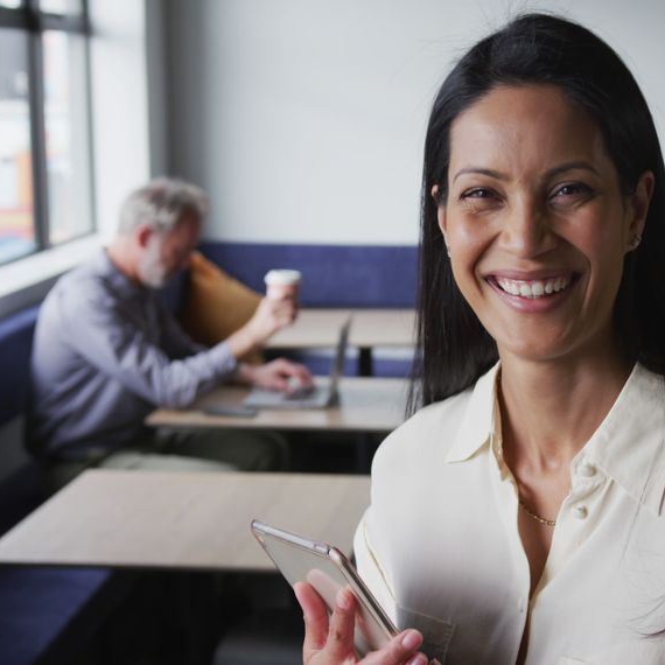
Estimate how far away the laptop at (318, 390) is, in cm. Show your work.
Edge pixels: (242, 404), (351, 323)
Real span ≈ 39.5 cm
Span in pixels = √((351 - 242)² + (404 - 323)²) = 136 px
Focal length ≈ 1370 px
Distance from the camera = focal length · real span / span in pixels = 1370 · 39.5 / 136 = 397.9 cm
